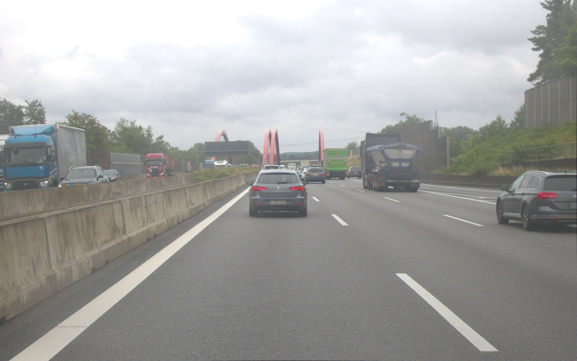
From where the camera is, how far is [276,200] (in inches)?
1117

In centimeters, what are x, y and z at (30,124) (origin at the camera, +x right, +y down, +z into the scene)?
(-1407, -283, 5667)

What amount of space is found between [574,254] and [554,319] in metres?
8.19

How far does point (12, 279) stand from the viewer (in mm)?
10009

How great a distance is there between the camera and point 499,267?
15419 millimetres

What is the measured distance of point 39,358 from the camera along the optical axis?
26.1 feet

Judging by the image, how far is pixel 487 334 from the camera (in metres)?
9.36

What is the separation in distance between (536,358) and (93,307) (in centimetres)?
480

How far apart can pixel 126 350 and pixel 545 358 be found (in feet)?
11.0

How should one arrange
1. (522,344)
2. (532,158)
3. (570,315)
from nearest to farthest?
(522,344) < (570,315) < (532,158)

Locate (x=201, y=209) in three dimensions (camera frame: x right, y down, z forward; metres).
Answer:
(-2.56, 0.97, 31.00)

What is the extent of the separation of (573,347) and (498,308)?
8.10 ft

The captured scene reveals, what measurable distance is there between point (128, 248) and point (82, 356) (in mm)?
8778

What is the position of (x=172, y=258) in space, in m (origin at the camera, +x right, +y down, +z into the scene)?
(-1.81, 1.30, 16.44)

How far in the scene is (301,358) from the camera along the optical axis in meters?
7.99

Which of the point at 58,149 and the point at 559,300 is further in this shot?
the point at 58,149

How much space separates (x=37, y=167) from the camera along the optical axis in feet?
178

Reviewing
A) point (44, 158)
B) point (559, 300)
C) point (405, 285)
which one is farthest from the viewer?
point (44, 158)

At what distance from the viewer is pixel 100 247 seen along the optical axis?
580 inches

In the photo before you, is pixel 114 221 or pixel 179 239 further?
pixel 179 239

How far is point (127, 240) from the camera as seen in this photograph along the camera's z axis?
16887 mm

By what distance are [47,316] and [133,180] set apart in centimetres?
3563
